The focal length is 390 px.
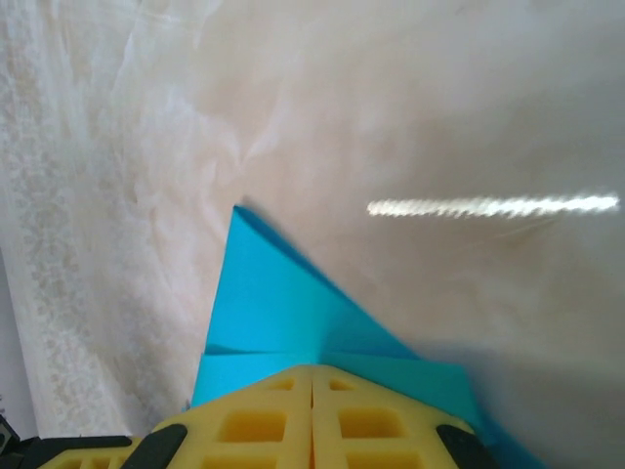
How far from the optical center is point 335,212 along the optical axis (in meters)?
0.085

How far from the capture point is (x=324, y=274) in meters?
0.090

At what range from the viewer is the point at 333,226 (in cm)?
8.6

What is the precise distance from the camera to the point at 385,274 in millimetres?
78

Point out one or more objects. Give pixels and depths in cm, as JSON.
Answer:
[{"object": "paper", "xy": [274, 303], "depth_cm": 10.2}]

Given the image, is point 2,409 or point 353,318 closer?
point 353,318

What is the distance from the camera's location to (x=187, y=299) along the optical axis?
0.144 meters

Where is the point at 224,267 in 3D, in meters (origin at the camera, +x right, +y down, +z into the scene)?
(-0.027, 0.009, 0.116)

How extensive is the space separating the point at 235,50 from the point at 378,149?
53 millimetres

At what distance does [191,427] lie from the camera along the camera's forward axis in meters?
0.063

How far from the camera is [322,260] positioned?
9.0cm

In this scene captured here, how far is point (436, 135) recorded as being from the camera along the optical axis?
2.60 inches

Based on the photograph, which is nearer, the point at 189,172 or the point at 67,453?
the point at 189,172

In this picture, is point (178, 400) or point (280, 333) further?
point (178, 400)

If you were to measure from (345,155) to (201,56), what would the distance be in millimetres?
62

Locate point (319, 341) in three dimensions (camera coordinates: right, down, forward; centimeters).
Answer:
(0.2, 2.5, 9.2)

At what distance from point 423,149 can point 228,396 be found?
0.059 meters

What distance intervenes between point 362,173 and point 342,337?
37mm
